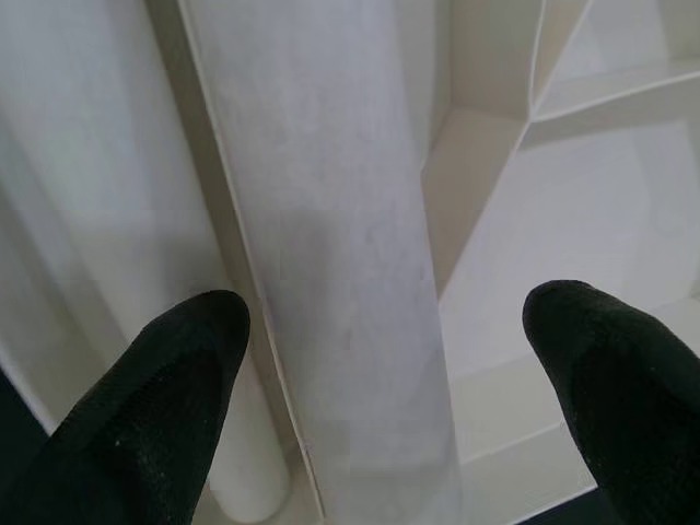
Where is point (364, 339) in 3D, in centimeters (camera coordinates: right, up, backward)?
(0.3, -1.8, -9.5)

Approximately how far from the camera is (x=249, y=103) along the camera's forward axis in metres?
0.076

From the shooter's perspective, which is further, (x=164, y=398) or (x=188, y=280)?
(x=188, y=280)

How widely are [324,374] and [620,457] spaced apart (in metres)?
0.056

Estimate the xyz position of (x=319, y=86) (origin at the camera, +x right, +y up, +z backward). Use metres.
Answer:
(-0.005, 0.028, -0.075)

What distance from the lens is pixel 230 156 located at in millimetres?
81

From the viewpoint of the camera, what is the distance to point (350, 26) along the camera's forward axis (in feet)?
0.230

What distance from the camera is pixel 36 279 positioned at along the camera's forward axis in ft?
0.384

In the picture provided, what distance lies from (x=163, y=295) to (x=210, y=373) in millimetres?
25

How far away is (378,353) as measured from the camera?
3.83 inches

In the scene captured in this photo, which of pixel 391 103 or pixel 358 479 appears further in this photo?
pixel 358 479

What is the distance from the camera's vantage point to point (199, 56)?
73mm

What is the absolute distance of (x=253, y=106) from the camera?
3.00 inches

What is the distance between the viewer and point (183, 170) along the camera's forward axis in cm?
9.1

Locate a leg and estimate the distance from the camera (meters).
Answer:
(328, 241), 0.085 meters

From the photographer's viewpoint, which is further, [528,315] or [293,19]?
[528,315]

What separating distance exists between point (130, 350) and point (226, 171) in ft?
0.119
